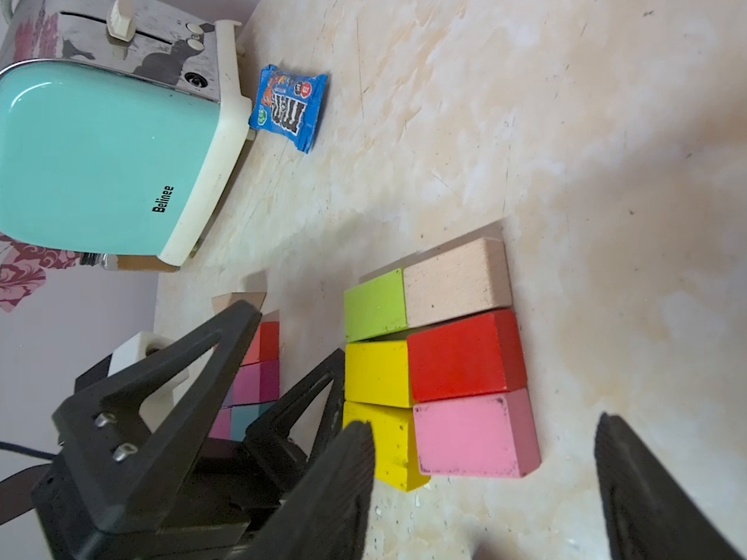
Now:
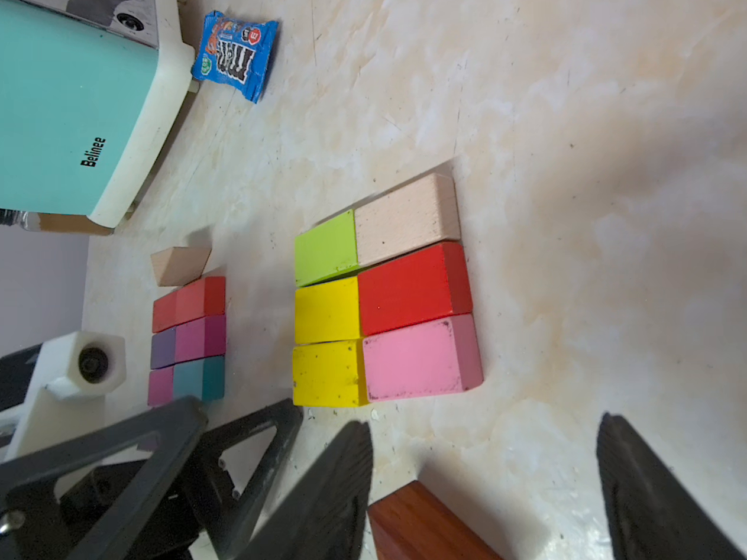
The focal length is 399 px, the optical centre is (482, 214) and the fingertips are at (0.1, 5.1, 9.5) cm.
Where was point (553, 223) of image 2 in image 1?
[613, 296]
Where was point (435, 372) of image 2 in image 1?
[490, 453]
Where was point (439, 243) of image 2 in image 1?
[490, 311]
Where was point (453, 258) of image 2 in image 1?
[505, 328]
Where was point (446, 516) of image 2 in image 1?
out of view
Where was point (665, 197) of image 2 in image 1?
[744, 276]
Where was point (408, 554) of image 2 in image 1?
out of view
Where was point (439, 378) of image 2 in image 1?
[495, 460]
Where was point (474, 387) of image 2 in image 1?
[531, 471]
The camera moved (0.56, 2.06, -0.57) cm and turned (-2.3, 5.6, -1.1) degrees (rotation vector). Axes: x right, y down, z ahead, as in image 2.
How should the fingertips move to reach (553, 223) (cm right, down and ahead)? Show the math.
Same point in image 1: (613, 296)
Lens distortion: small, but non-square pixels can throw off triangulation
Depth ≈ 16.5 cm
Right of the camera = (x - centre x) · depth / focal length = (553 - 482) · 16.5 / 399 = 2.9 cm
Down from the camera = (y - centre y) · depth / focal length = (223 - 214) · 16.5 / 399 = 0.4 cm
Offset = (right, down, depth) - fingertips = (2.9, 0.4, 16.5) - (0.1, 5.1, 9.5) = (2.8, -4.7, 7.0) cm
Would closing now pinch that exact spot? no
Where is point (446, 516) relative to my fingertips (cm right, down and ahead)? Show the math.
Same point in image 1: out of view, so can't triangulate
Depth ≈ 17.1 cm
Right of the camera ≈ -1.5 cm
Down from the camera ≈ 12.1 cm
Offset = (right, down, depth) - fingertips = (-1.5, 12.1, 17.1) - (0.1, 5.1, 9.5) = (-1.6, 7.0, 7.6) cm
Would closing now pinch that exact spot? no
